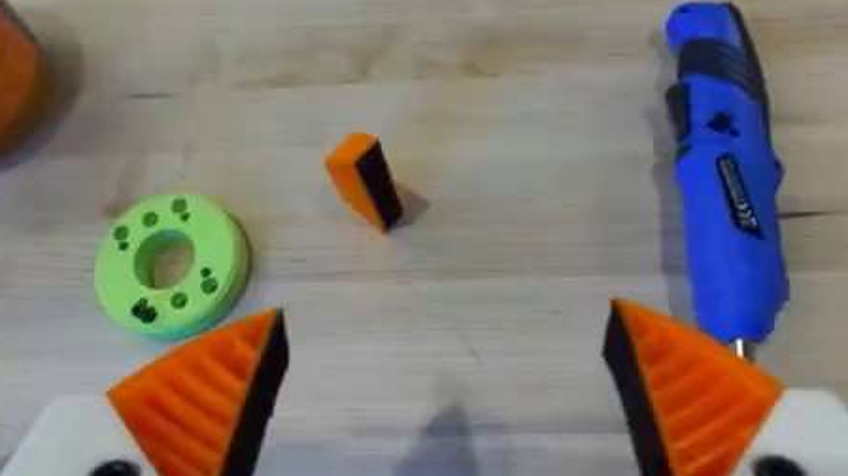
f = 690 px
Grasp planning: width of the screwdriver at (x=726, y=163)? approx. 5 cm
